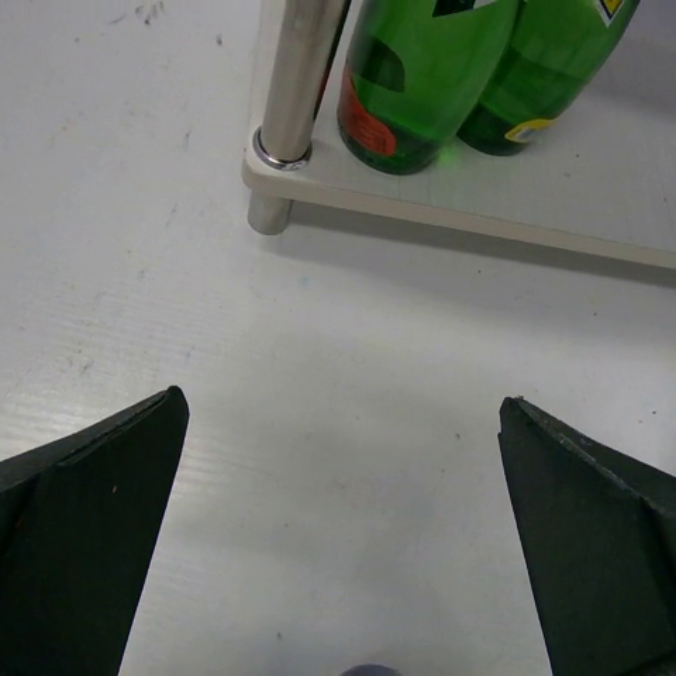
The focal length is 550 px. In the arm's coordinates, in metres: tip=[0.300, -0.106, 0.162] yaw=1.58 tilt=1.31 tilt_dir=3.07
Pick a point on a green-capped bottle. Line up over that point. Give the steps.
Green-capped bottle: at (423, 59)
Spot straight below the gripper: (261, 489)
Offset right in the image ≈ 0.033 m
Offset up in the image ≈ 0.157 m
Image right, in the arm's axes = (cos(yaw), sin(yaw)) = (cos(1.58), sin(1.58)) = (-0.009, 1.000)
Image up, in the arm's axes = (-sin(yaw), cos(yaw)) = (-1.000, -0.009)
Move = offset right × image right + offset up × image up = 0.033 × (-0.009, 1.000) + 0.157 × (-1.000, -0.009) = (-0.157, 0.032) m
Goal = tip + move = (0.300, -0.106) + (-0.157, 0.032) = (0.143, -0.074) m
Length of the move = √((-0.157)² + 0.032²) = 0.160 m
Lined up before moving (within 0.02 m)? 0.160 ≥ 0.02, so no
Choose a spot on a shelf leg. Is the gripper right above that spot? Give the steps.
Shelf leg: at (313, 21)
Spot straight below the gripper: (261, 489)
Offset right in the image ≈ -0.015 m (measured in the arm's xy plane; from this camera angle, the point appears right of the landing spot)
Offset up in the image ≈ 0.151 m
Image right, in the arm's axes = (cos(yaw), sin(yaw)) = (cos(1.58), sin(1.58)) = (-0.009, 1.000)
Image up, in the arm's axes = (-sin(yaw), cos(yaw)) = (-1.000, -0.009)
Move = offset right × image right + offset up × image up = -0.015 × (-0.009, 1.000) + 0.151 × (-1.000, -0.009) = (-0.151, -0.016) m
Goal = tip + move = (0.300, -0.106) + (-0.151, -0.016) = (0.149, -0.122) m
Length of the move = √((-0.151)² + (-0.016)²) = 0.152 m
Lined up (within 0.02 m)? 0.152 ≥ 0.02, so no
